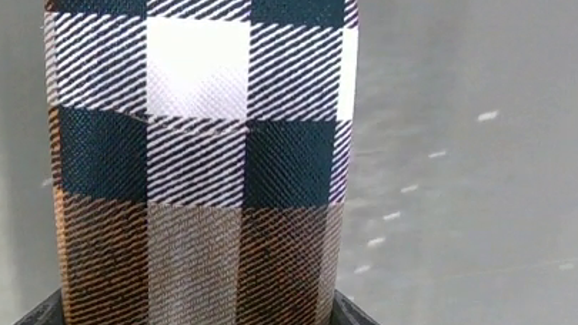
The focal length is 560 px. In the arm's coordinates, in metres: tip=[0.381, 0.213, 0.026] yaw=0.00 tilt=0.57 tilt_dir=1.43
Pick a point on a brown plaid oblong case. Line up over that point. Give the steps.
Brown plaid oblong case: pixel (203, 6)
Spot straight below the gripper: (202, 300)
Error right in the image: about -0.002 m
Error up in the image: about 0.071 m
Image right, in the arm's axes = (cos(yaw), sin(yaw)) = (cos(0.00), sin(0.00)) = (1.000, 0.000)
Image up, in the arm's axes = (-sin(yaw), cos(yaw)) = (0.000, 1.000)
Move = error right * image right + error up * image up = -0.002 * (1.000, 0.000) + 0.071 * (0.000, 1.000) = (-0.002, 0.071) m
Target = tip + move = (0.381, 0.213) + (-0.002, 0.071) = (0.379, 0.284) m
Distance to move = sqrt((-0.002)^2 + 0.071^2) = 0.071 m
Lined up before the move (within 0.02 m)? 0.071 >= 0.02, so no
